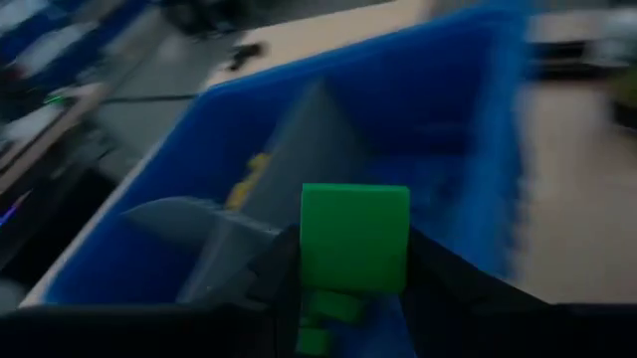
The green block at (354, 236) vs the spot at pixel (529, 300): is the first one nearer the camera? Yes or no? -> No
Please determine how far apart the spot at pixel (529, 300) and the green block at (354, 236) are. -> About 42 mm
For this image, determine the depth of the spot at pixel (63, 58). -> About 3988 mm
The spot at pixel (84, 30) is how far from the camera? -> About 4094 mm
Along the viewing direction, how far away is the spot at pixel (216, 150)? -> About 581 mm
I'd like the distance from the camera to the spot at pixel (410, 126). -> About 441 mm
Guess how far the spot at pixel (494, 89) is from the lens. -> About 232 mm
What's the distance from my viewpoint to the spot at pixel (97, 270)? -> About 486 mm
